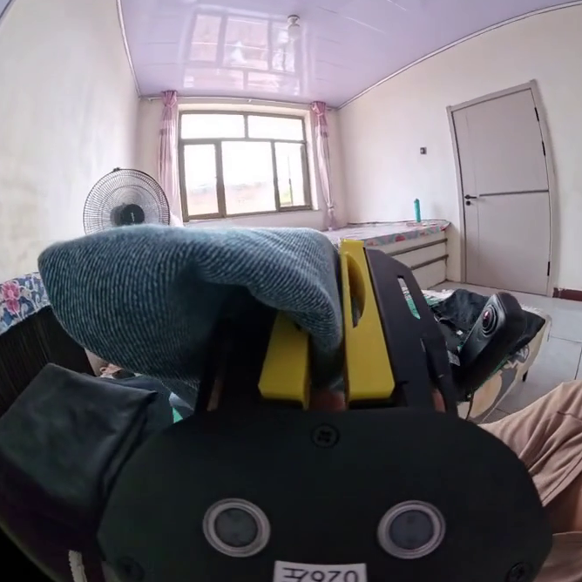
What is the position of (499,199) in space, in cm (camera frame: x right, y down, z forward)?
(251.7, -103.5, 210.4)

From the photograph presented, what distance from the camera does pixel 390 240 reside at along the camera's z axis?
2543 millimetres

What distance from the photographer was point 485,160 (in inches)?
82.05

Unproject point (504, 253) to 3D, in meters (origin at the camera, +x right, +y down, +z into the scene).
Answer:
(2.621, -0.360, 2.259)

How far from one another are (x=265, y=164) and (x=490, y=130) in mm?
3830

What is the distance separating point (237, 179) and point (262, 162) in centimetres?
60.7

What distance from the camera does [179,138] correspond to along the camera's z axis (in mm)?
3593

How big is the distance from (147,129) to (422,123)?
4518mm

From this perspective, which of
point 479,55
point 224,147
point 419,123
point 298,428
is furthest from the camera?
point 224,147

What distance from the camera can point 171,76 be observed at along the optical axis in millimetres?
2613

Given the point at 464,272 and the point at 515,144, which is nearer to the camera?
the point at 515,144

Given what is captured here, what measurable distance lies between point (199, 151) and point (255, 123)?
123.1 centimetres

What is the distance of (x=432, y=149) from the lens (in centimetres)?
269.4

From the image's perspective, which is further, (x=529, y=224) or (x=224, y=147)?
(x=224, y=147)

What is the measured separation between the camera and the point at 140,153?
131.01 inches

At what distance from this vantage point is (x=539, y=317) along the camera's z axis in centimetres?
78.4

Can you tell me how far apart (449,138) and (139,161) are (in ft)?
15.944

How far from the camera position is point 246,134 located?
3990 millimetres

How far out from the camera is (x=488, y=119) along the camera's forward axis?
72.09 inches

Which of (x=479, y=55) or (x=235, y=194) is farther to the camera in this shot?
(x=235, y=194)

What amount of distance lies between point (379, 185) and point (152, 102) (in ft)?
14.359

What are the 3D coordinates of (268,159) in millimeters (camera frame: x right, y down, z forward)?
(-493, -2480, 4263)

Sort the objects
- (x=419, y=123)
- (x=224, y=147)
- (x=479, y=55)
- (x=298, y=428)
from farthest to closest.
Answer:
(x=224, y=147), (x=419, y=123), (x=479, y=55), (x=298, y=428)
